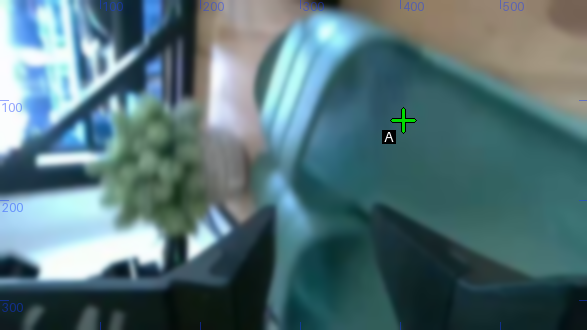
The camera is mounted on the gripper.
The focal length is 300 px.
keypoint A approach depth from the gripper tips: 5.8 cm
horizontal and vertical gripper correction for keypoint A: right: 4.4 cm; up: 2.3 cm
